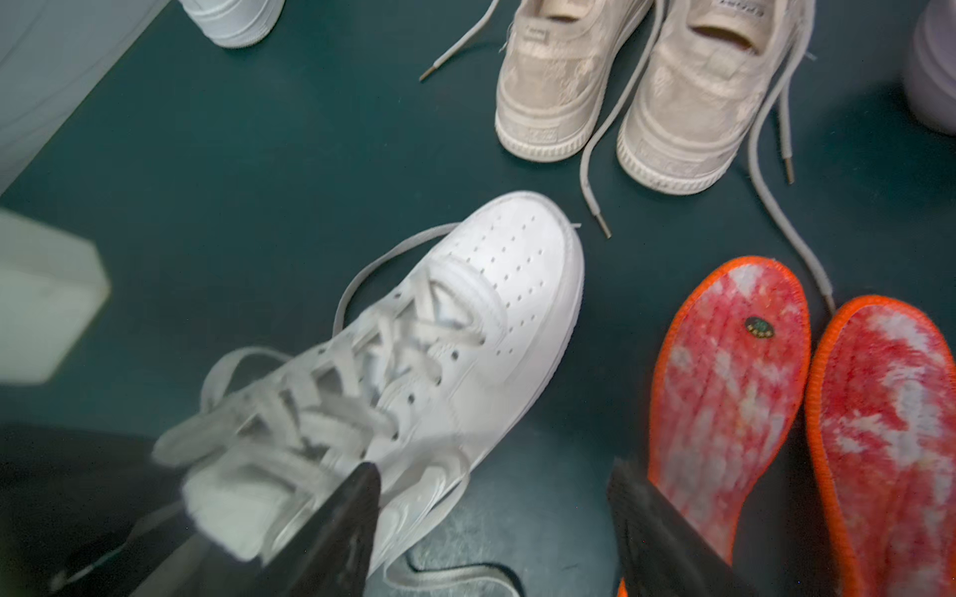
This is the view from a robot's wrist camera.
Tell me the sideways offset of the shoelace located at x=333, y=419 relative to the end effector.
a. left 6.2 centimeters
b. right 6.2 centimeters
a
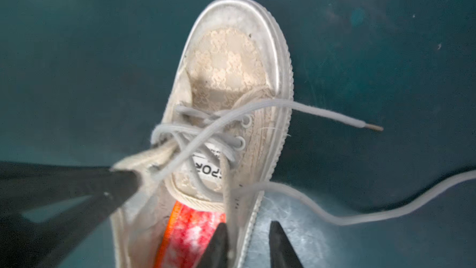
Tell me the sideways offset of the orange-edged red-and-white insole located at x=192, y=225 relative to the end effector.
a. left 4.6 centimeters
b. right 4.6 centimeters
a
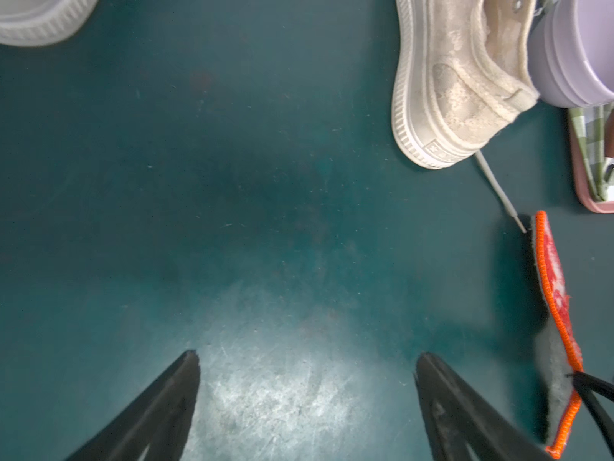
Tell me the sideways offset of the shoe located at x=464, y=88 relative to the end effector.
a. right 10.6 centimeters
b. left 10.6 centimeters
a
